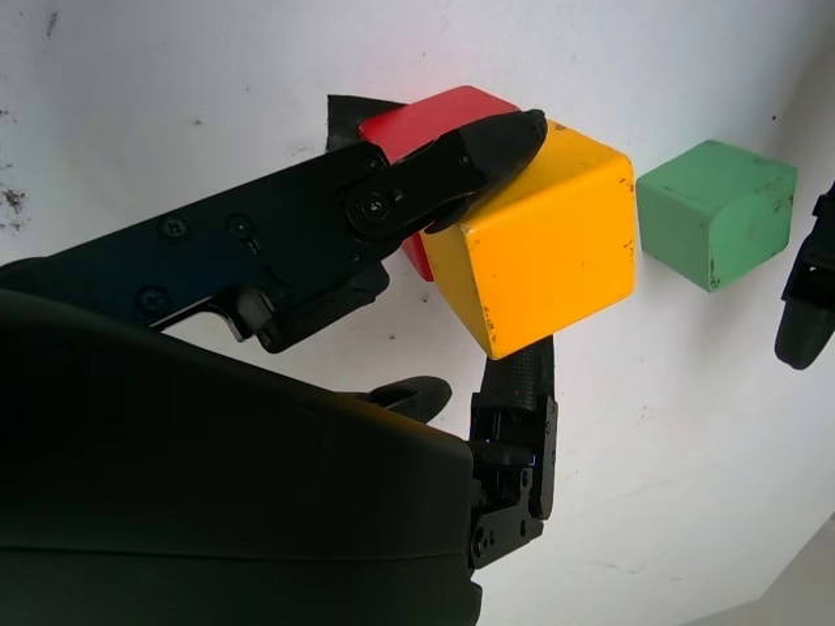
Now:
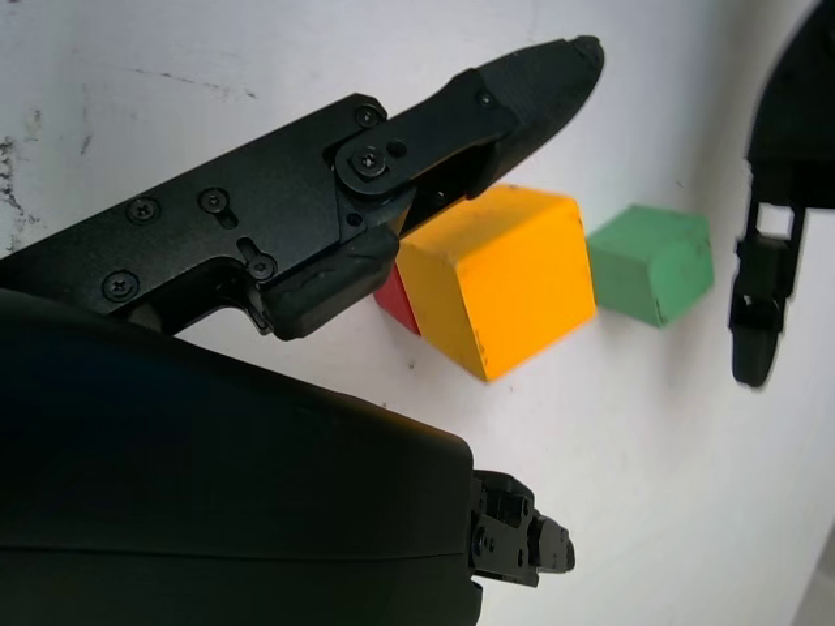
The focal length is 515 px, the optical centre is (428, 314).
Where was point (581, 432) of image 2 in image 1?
[603, 379]
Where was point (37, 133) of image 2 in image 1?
out of view
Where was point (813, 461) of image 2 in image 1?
out of view
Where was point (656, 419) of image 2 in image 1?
[688, 372]
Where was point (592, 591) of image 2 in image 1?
[590, 522]
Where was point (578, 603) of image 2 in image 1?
[574, 530]
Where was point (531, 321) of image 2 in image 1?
[552, 298]
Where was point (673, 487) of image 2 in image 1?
[692, 437]
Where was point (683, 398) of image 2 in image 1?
[721, 354]
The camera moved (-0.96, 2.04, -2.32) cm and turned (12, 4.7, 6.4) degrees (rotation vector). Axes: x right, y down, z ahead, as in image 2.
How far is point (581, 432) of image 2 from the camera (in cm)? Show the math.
Match in image 1: (603, 379)
Lens distortion: small
Corrected for the turn = (603, 379) rotated by (-12, -4.7, -6.4) degrees = (576, 471)
Shift in y = 471 - 432 = 39 px
Pixels from centre = 471 - 314 = 157 px
Depth = (focal length × move down - pixels from centre × move ahead) / shift = (515 × 2.04 - 157 × (-2.32)) / 39 = (1050.6 - (-364.24)) / 39 = 1414.84 / 39 = 36.3 cm
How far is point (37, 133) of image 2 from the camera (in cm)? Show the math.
Match in image 1: out of view, so can't triangulate
Depth ≈ 16.7 cm
